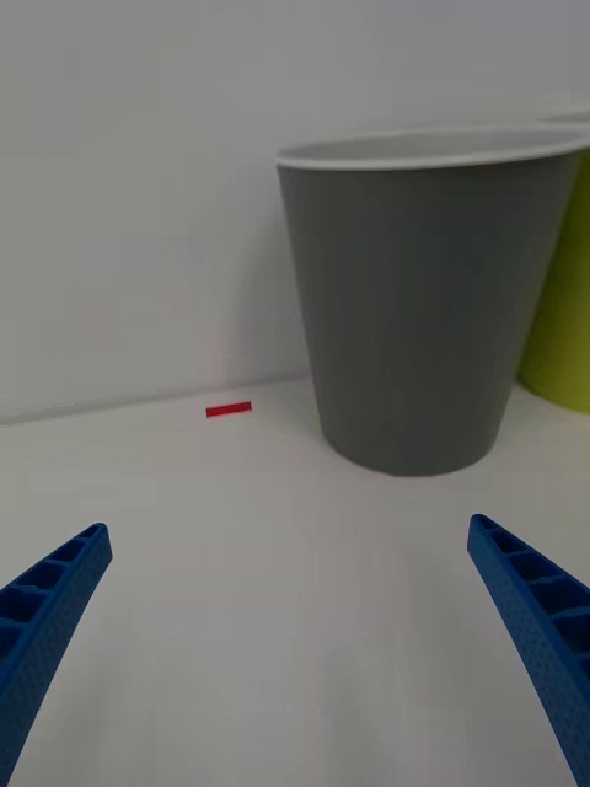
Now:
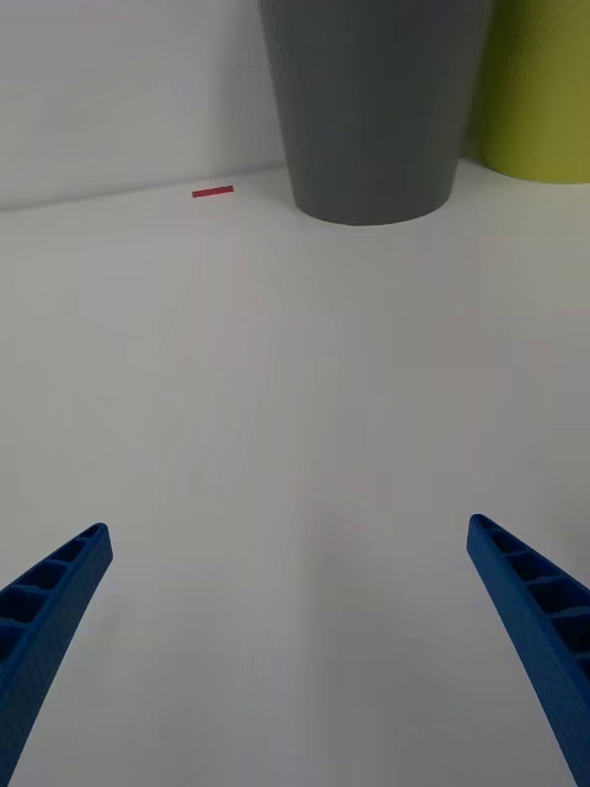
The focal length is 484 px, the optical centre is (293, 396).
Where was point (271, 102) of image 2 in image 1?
[295, 320]
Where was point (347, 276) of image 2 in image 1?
[401, 572]
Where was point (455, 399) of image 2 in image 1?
out of view
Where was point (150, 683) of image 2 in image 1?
out of view
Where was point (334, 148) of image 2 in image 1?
[379, 407]
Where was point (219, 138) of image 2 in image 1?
[238, 351]
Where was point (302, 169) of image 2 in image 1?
[338, 415]
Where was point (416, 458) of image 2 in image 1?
out of view
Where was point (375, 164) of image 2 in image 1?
[425, 425]
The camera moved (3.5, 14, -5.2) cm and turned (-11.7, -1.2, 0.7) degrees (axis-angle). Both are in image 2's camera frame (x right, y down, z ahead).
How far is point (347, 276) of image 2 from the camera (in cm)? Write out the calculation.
In image 1: (401, 572)
Lens distortion: small
Without the rotation = (401, 572) rotated by (11.7, 1.2, -0.7) degrees = (407, 466)
Parallax in y = 466 - 276 = 190 px
Pixels from centre = 466 - 396 = 70 px
Depth = (focal length * move down - pixels from centre * move ahead) / parallax = (484 * 14 - 70 * (-5.2)) / 190 = (6776 - (-364)) / 190 = 7140 / 190 = 37.6 cm
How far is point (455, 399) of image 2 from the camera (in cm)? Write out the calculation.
In image 1: out of view, so can't triangulate
Estimated depth ≈ 26.2 cm
